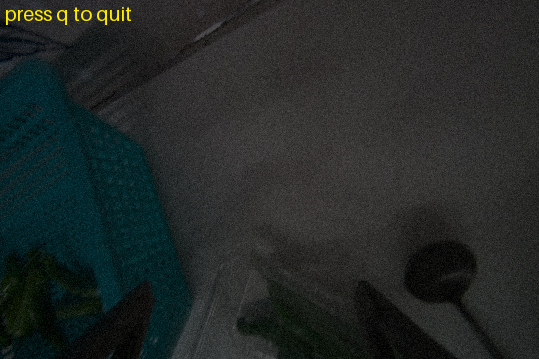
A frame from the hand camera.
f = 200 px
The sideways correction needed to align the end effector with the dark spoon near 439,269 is 13.2cm to the right.
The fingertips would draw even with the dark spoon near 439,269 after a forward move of 4.1cm.
